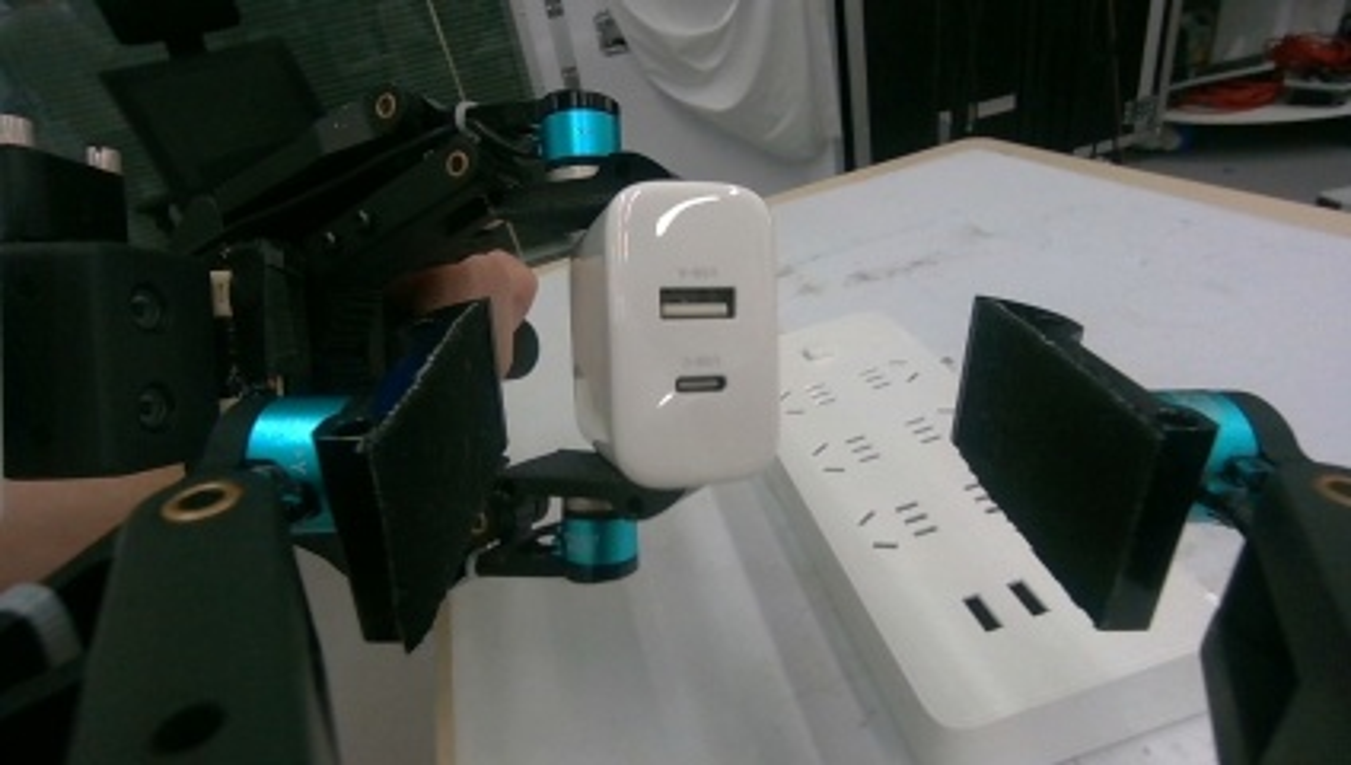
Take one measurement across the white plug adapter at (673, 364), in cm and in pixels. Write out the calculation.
True size ≈ 4.9 cm
Opposite edges: (673, 183), (673, 486)
Size in the image = 486 - 183 = 303 px
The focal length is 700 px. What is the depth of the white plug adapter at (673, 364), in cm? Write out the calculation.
Distance from the camera = focal length * true size / size in the image = 700 * 4.9 / 303 = 11.3 cm
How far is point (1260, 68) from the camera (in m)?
2.28
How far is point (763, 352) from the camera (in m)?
0.11
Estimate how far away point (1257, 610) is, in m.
0.07
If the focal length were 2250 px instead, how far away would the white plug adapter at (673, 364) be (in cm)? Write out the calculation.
Distance from the camera = focal length * true size / size in the image = 2250 * 4.9 / 303 = 36.4 cm
